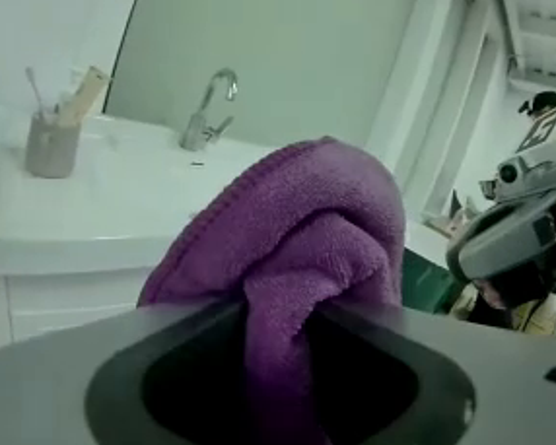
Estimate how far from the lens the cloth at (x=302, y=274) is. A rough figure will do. 10 centimetres
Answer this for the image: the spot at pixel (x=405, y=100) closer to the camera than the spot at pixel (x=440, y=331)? no
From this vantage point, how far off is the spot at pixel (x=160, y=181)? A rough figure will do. 57 centimetres
